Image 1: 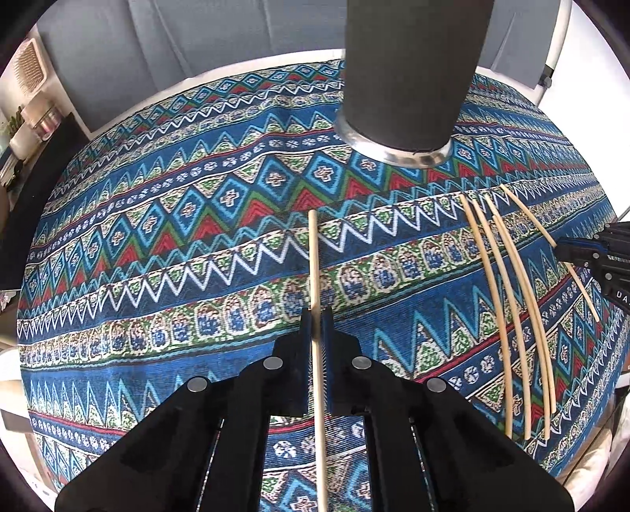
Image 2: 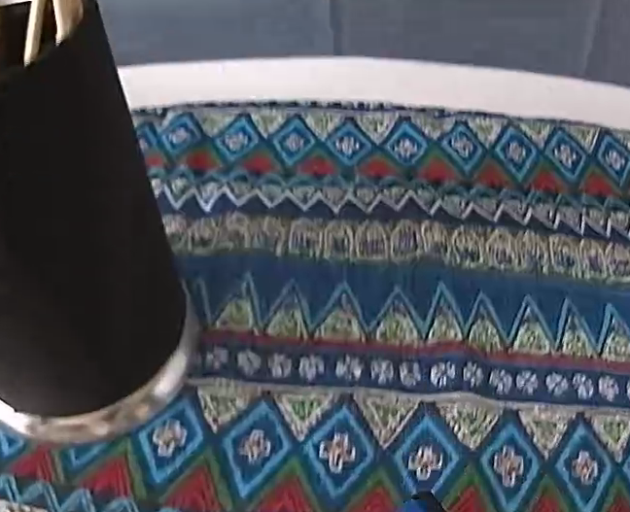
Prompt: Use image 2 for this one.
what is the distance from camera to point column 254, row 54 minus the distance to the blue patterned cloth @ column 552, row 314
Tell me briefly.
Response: by 15.8 cm

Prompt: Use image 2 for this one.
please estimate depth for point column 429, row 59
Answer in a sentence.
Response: Its depth is about 43.5 cm.

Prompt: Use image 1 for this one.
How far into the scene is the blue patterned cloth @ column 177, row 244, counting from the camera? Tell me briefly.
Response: About 15.3 cm from the camera.

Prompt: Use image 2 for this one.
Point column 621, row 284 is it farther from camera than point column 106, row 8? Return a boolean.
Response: false

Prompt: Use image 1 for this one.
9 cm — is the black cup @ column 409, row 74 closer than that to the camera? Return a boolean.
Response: false

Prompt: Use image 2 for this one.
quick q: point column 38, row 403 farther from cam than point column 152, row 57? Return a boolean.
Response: false

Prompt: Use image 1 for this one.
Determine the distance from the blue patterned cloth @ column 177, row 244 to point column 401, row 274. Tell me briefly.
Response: 15.1 cm or so.

